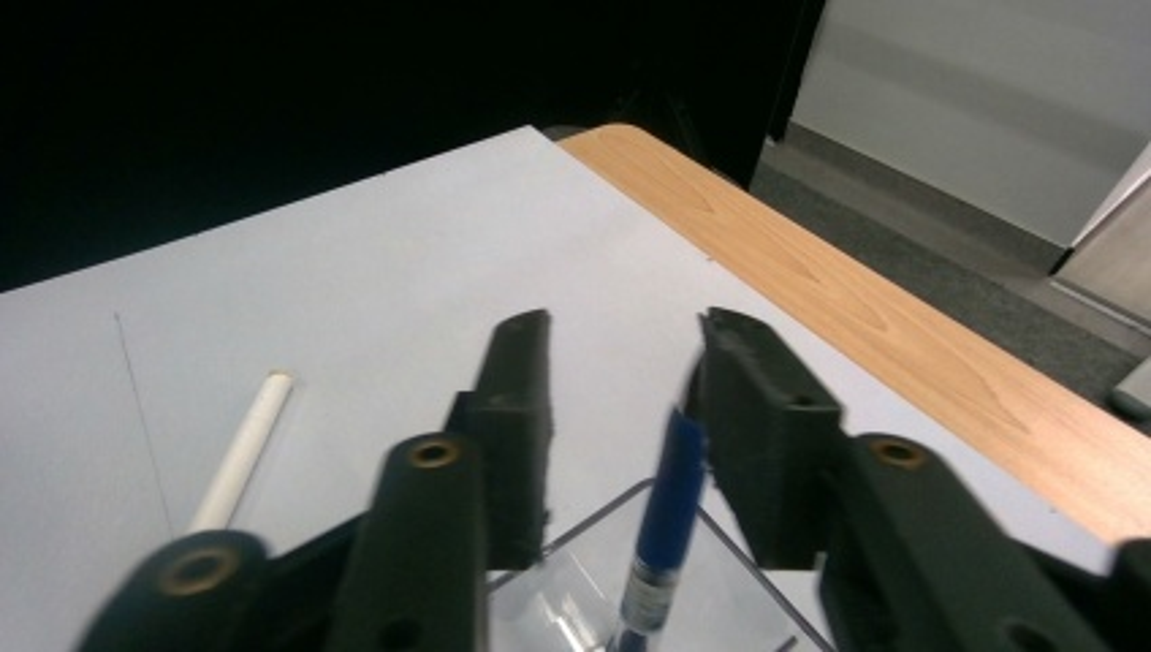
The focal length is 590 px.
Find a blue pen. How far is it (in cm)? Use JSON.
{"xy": [658, 522], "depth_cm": 11.5}
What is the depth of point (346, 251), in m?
0.36
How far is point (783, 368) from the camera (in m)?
0.08
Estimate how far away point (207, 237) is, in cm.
36.3
